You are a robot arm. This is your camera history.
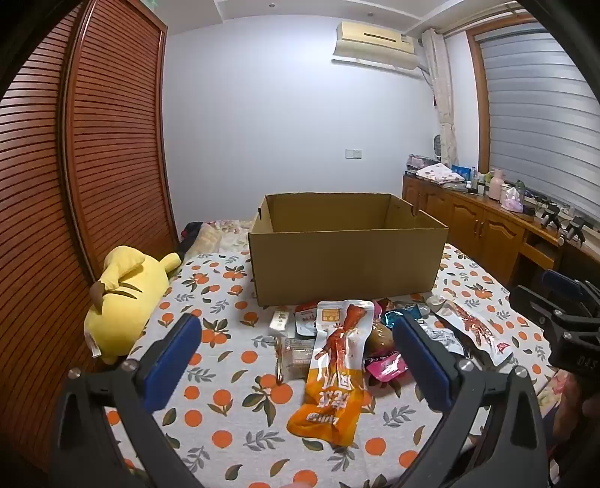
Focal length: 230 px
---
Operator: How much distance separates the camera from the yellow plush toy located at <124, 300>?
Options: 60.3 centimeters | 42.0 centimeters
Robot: 42.0 centimeters
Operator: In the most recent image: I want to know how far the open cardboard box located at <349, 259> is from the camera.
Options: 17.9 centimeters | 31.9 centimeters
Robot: 31.9 centimeters
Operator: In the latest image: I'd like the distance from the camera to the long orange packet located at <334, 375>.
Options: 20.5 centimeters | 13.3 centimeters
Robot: 20.5 centimeters
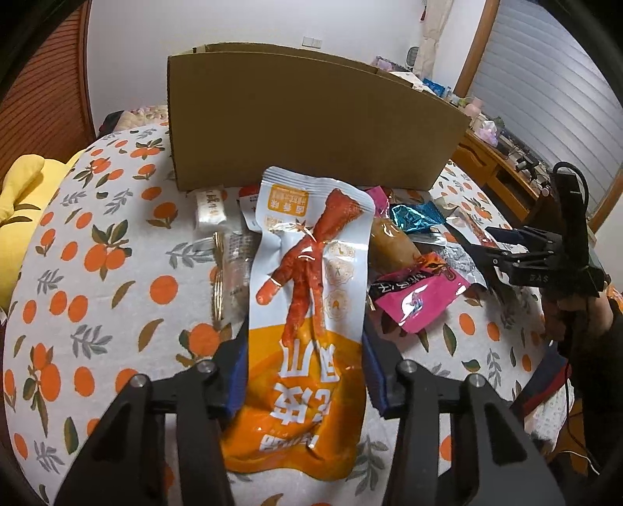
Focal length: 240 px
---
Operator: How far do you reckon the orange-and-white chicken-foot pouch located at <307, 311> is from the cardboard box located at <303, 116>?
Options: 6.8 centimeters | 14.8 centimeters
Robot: 14.8 centimeters
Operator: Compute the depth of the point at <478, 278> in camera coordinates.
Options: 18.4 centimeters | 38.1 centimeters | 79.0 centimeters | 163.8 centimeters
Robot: 18.4 centimeters
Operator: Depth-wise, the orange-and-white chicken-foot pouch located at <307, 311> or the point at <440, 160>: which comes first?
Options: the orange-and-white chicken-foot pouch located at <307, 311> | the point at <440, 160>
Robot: the orange-and-white chicken-foot pouch located at <307, 311>
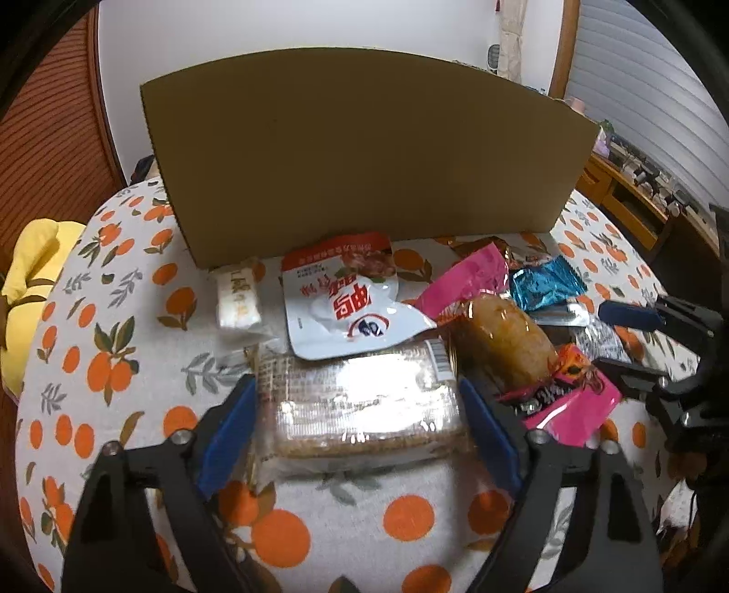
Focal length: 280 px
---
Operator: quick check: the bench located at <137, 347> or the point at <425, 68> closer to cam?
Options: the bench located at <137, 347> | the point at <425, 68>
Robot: the point at <425, 68>
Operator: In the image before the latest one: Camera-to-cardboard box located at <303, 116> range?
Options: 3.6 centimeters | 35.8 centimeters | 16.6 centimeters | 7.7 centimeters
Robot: 16.6 centimeters
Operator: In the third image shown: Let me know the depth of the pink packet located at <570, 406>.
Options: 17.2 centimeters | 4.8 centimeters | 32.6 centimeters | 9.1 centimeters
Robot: 9.1 centimeters
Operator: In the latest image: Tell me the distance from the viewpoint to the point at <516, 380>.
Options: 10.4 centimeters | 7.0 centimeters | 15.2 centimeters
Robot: 10.4 centimeters
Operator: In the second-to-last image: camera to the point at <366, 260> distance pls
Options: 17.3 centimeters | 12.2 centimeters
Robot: 12.2 centimeters
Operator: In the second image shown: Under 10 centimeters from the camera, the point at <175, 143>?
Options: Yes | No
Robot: No
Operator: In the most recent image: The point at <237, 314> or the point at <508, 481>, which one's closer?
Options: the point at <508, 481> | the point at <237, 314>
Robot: the point at <508, 481>
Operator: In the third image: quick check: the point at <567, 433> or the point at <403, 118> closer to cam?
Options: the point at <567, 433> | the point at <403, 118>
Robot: the point at <567, 433>
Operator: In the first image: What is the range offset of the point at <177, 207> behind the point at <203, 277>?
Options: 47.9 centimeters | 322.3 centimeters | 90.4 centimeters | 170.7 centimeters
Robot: 170.7 centimeters
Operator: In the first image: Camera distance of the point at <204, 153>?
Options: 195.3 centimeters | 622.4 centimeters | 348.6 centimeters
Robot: 195.3 centimeters
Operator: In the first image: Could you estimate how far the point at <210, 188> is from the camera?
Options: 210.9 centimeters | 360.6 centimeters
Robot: 210.9 centimeters
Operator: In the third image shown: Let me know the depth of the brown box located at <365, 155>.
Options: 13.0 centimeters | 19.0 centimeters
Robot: 13.0 centimeters
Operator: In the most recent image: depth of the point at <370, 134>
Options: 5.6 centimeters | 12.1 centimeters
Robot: 12.1 centimeters
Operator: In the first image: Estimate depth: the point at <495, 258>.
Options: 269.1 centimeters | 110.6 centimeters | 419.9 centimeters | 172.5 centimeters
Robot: 110.6 centimeters
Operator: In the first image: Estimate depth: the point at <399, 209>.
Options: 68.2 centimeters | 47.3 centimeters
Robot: 47.3 centimeters
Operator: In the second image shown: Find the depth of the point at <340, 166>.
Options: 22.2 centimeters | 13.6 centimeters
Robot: 22.2 centimeters
